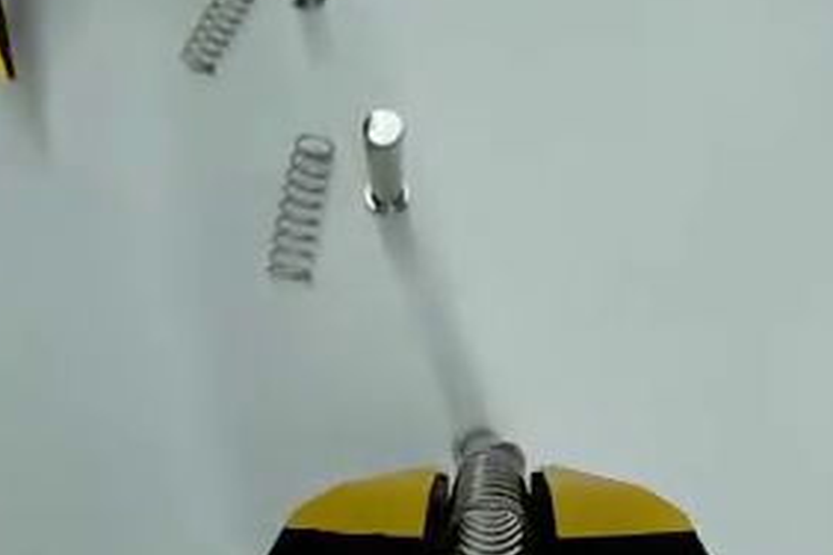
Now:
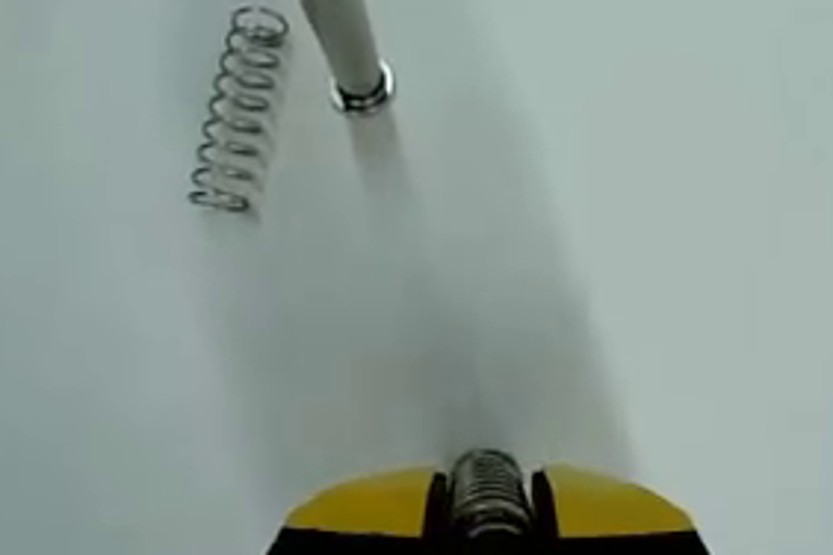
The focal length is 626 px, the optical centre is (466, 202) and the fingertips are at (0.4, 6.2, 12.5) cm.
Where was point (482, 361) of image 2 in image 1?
[490, 404]
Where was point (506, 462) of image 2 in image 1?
[514, 457]
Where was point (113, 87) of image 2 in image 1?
[196, 182]
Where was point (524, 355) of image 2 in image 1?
[523, 400]
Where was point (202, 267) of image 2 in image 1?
[273, 320]
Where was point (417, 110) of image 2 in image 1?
[430, 212]
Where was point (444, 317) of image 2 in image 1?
[459, 369]
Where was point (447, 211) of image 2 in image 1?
[459, 288]
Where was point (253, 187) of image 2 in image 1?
[311, 263]
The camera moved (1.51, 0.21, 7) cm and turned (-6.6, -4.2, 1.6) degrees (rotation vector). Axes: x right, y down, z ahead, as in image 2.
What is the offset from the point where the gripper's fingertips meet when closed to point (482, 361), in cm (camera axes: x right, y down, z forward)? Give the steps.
Match in image 1: (490, 404)
Lens distortion: too large to triangulate
Depth by eye ≈ 14.1 cm
Right of the camera = (x - centre x) * depth / focal length = (482 - 466) * 14.1 / 626 = 0.4 cm
Down from the camera = (y - centre y) * depth / focal length = (361 - 202) * 14.1 / 626 = 3.6 cm
Offset = (right, down, depth) - fingertips = (0.4, 3.6, 14.1) - (0.4, 6.2, 12.5) = (0.0, -2.6, 1.6) cm
Between the fingers? no
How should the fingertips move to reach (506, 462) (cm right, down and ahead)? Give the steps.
Match in image 1: (514, 457)
Lens distortion: significant, but it mostly cancels in the depth
With the camera's turn undone = (514, 457) rotated by (6.6, 4.2, -1.6) degrees = (564, 376)
Parallax in y = 376 - 462 = -86 px
Pixels from centre = 376 - 202 = 174 px
Depth = (focal length * move down - pixels from centre * move ahead) / parallax = (626 * 0.21 - 174 * 7) / (-86) = (131.46 - 1218) / (-86) = -1086.54 / (-86) = 12.6 cm
Right of the camera ≈ 0.9 cm
Down from the camera ≈ 5.6 cm
Offset = (right, down, depth) - fingertips = (0.9, 5.6, 12.6) - (0.4, 6.2, 12.5) = (0.5, -0.6, 0.1) cm
Between the fingers? yes
